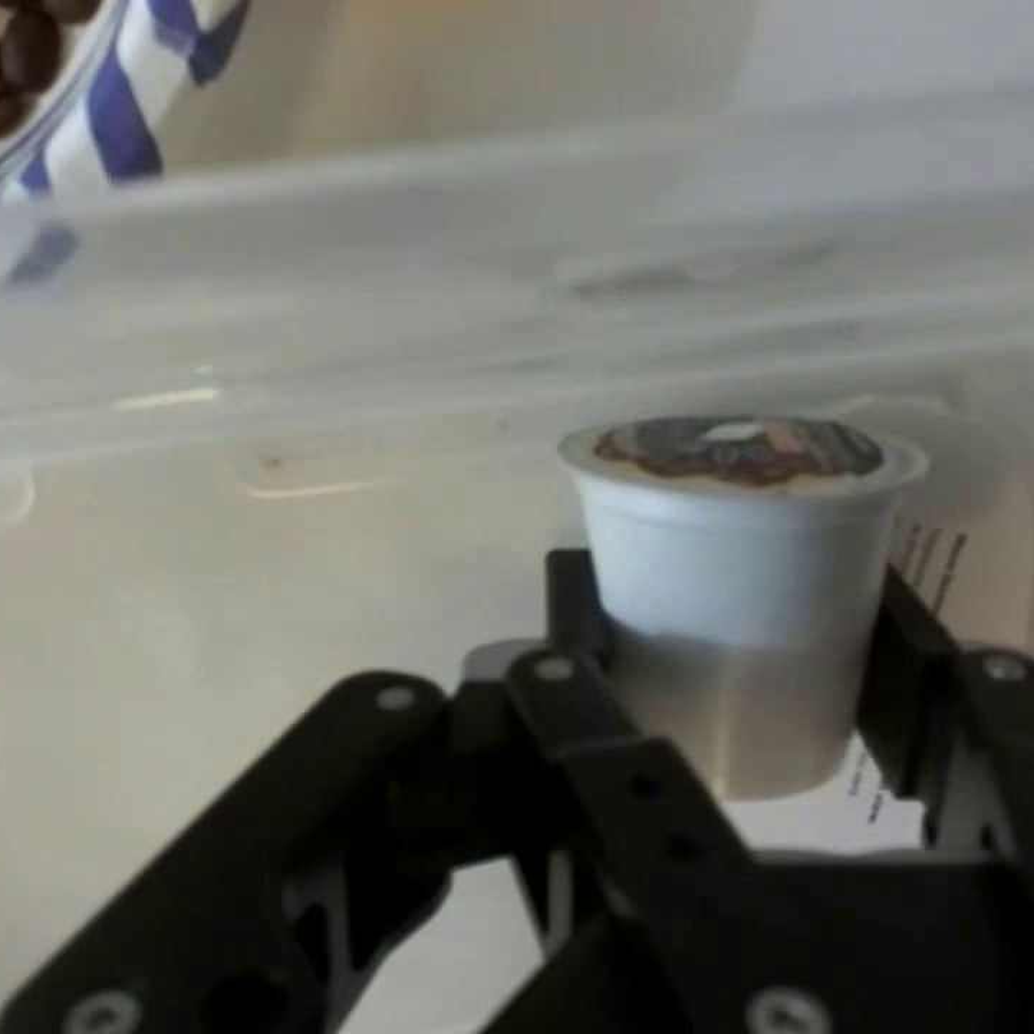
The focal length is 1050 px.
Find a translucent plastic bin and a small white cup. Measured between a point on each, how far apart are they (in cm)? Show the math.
Translucent plastic bin: at (395, 214), depth ≈ 18.5 cm
Small white cup: at (741, 575), depth ≈ 13.7 cm
Gap across the image ≈ 7.9 cm
Depth gap = 18.5 - 13.7 = 4.8 cm
Distance = sqrt(gap across the image^2 + depth gap^2) = sqrt(7.9^2 + 4.8^2) = 9.2 cm
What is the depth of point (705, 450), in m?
0.15
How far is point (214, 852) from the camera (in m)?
0.09
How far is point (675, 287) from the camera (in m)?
0.19
